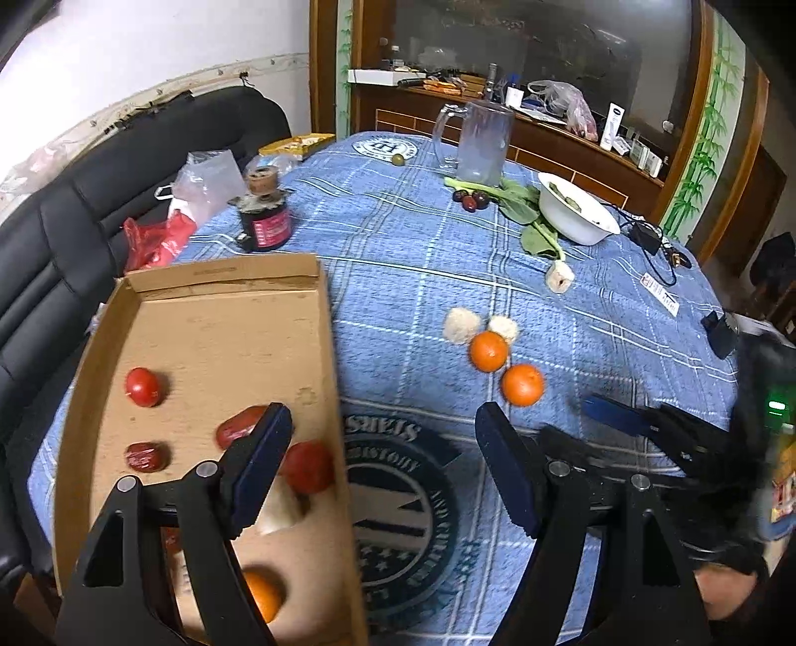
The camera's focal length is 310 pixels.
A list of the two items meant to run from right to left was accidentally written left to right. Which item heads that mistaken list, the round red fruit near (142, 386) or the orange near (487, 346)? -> the round red fruit
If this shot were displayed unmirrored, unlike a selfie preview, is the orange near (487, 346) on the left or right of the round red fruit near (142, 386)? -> right
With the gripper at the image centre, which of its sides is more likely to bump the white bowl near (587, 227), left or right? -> right
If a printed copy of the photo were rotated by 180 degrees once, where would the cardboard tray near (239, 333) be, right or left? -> right
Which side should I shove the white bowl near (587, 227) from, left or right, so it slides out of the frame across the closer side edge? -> left
